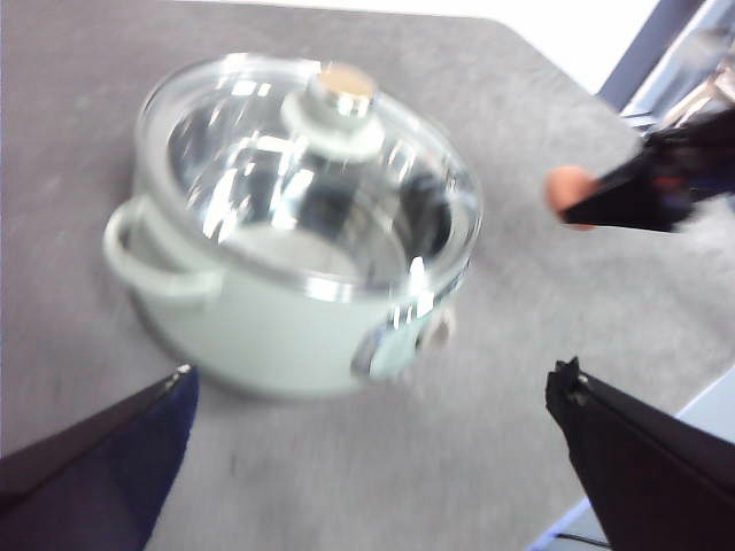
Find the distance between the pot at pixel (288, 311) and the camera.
About 30 cm

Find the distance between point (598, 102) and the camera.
About 99 cm

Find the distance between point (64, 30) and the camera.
About 60 cm

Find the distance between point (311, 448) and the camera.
About 37 cm

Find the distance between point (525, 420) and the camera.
About 45 cm

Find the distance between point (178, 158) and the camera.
About 34 cm

